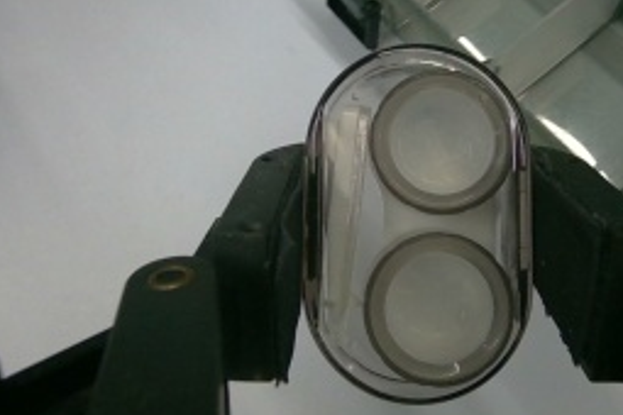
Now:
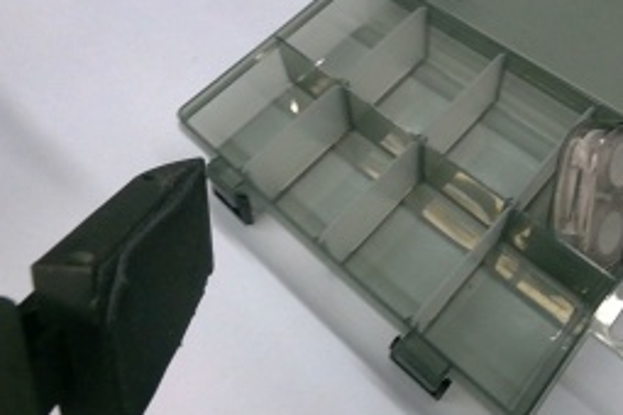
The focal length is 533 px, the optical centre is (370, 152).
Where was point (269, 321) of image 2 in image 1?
hidden
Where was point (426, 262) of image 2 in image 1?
[609, 127]
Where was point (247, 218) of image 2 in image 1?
[372, 37]
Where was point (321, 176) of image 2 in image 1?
[470, 0]
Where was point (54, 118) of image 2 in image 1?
out of view
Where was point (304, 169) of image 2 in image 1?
out of view
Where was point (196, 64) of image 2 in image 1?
out of view
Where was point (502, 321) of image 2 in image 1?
out of view
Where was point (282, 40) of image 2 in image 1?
out of view
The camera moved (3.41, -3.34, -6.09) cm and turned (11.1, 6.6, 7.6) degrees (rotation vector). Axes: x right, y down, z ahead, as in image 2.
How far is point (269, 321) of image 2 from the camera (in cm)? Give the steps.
Same point in image 1: hidden, so can't triangulate
Estimated depth ≈ 23.9 cm
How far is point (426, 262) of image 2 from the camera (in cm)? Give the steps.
Same point in image 1: (609, 127)
Lens distortion: small
With the camera's turn undone = (609, 127) rotated by (-11.1, -6.6, -7.6) degrees = (541, 203)
Shift in x = 541 − 426 = 115 px
Pixels from centre = 541 − 370 = 171 px
Depth = (focal length × move right − pixels from centre × move ahead) ÷ shift = (533 × 3.41 − 171 × (-6.09)) ÷ 115 = (1817.53 − (-1041.39)) ÷ 115 = 2858.92 ÷ 115 = 24.9 cm
